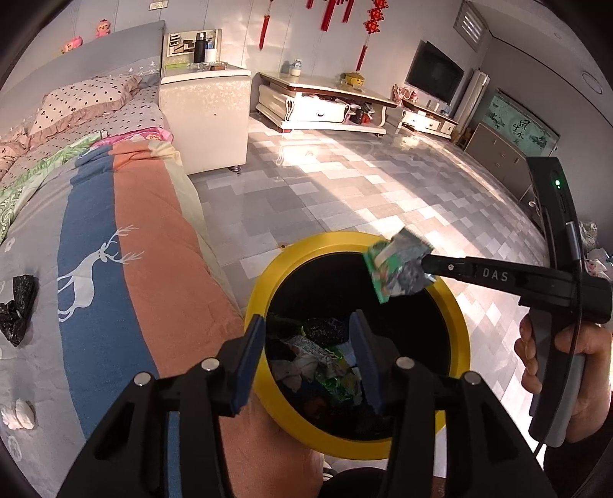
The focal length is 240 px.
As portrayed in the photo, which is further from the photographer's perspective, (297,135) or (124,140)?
(297,135)

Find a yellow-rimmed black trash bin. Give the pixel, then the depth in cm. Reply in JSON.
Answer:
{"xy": [268, 284], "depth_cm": 24.2}

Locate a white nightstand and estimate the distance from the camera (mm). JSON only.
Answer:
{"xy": [205, 119], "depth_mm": 916}

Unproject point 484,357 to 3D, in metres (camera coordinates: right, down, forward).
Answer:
(0.890, 0.483, 0.852)

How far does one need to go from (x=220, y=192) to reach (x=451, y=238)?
4.755 feet

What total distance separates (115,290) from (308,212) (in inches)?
40.79

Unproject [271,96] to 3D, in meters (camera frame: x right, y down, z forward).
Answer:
(-0.307, -1.456, 1.704)

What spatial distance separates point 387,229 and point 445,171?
1733 mm

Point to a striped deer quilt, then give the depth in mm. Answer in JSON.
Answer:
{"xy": [115, 268], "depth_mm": 228}

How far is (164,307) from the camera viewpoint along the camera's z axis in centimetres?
22.3

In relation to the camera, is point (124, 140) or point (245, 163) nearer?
point (124, 140)

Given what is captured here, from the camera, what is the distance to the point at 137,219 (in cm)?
28.3

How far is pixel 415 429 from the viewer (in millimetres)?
46

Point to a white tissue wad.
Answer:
(20, 413)

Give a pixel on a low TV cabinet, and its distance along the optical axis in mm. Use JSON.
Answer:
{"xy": [325, 104], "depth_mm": 1697}

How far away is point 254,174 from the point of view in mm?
1302

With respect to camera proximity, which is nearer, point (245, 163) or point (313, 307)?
point (313, 307)

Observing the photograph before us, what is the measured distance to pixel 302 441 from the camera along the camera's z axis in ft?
0.509

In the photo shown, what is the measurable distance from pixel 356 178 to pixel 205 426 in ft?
5.361

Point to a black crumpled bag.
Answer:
[17,310]

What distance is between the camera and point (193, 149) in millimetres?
1009

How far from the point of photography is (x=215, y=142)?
1.053 metres

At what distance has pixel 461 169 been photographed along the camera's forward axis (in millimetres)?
2561
